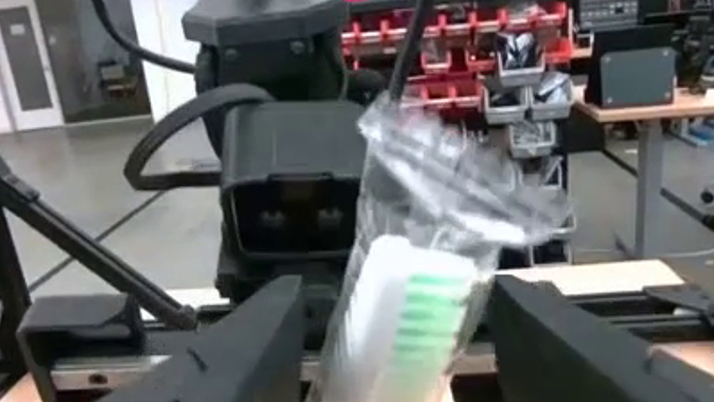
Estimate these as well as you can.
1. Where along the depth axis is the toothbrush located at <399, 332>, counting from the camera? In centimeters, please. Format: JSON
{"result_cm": 9.4}
